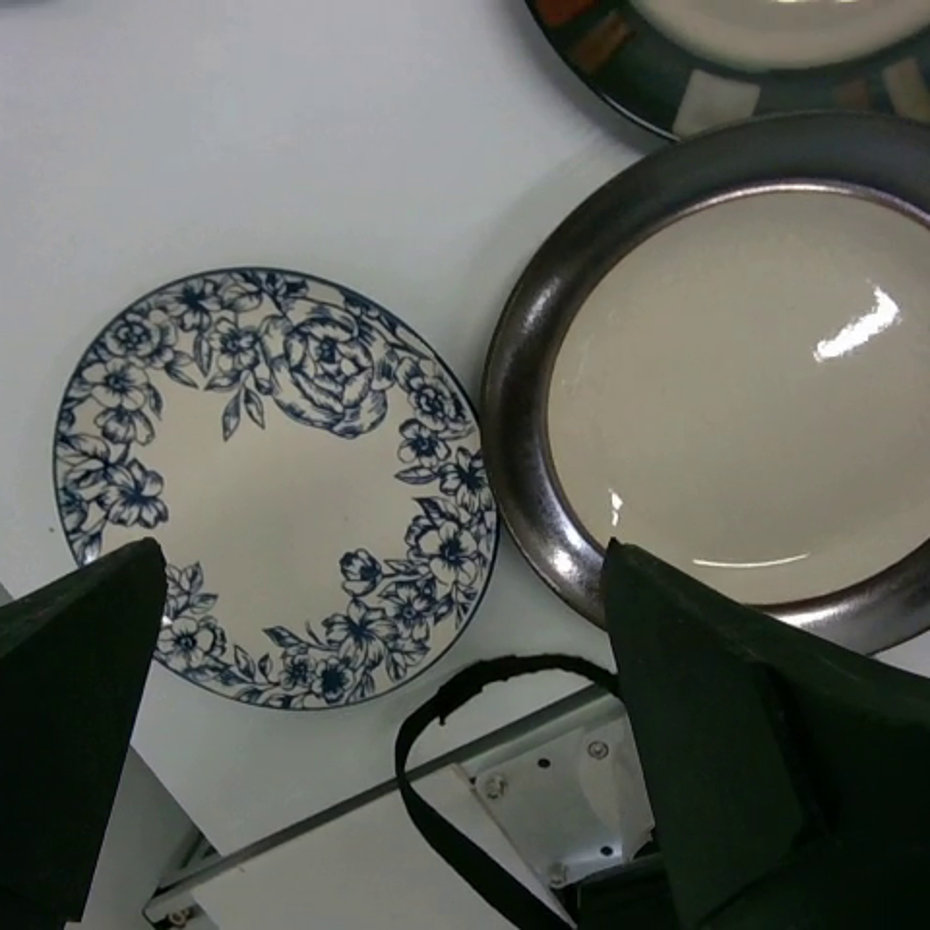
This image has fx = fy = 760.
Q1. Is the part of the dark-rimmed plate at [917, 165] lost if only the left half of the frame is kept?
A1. yes

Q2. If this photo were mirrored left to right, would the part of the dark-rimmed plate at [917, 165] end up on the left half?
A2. yes

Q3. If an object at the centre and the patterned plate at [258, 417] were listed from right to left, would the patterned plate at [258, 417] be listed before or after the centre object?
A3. after

